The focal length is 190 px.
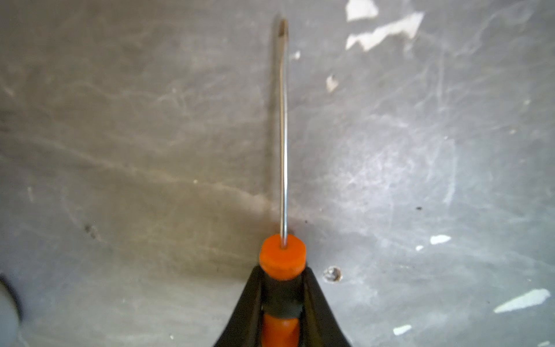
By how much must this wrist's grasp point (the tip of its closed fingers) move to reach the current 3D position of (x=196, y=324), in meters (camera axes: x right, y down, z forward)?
(-0.048, 0.034, 0.017)

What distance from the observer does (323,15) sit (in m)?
0.061

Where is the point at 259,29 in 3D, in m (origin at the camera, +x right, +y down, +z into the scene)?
(-0.006, -0.042, 0.062)

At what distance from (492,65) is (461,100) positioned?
1.3cm

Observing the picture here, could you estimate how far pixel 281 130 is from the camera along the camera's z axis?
7.3 centimetres

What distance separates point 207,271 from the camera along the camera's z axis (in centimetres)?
9.8

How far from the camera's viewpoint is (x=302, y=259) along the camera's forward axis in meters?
0.077

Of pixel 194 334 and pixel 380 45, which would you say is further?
pixel 194 334

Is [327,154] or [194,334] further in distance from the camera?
[194,334]

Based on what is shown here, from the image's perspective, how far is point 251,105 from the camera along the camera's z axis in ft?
0.231

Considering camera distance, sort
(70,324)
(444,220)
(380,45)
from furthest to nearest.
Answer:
(70,324)
(444,220)
(380,45)

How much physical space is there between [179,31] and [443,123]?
3.84 inches

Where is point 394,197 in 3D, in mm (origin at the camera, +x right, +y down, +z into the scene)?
(49, 12, 83)

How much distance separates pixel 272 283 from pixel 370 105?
73mm

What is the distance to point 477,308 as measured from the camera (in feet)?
0.347

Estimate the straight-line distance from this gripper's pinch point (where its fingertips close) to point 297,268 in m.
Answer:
0.026

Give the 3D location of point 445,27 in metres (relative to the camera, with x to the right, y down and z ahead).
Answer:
(0.053, -0.042, 0.062)

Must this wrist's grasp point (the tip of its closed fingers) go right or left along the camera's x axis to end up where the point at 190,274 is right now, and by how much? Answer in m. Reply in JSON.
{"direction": "left", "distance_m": 0.046}

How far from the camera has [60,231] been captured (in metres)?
0.090

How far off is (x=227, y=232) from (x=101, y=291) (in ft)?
0.262

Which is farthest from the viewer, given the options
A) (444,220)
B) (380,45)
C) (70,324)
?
(70,324)

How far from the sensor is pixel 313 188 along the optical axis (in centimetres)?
8.2

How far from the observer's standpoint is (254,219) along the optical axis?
87 mm

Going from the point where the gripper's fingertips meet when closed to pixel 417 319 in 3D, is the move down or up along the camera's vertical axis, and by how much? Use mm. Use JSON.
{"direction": "down", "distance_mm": 30}

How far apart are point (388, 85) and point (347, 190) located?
40 mm

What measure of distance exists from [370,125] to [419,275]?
0.261ft

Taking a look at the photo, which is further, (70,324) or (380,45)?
(70,324)
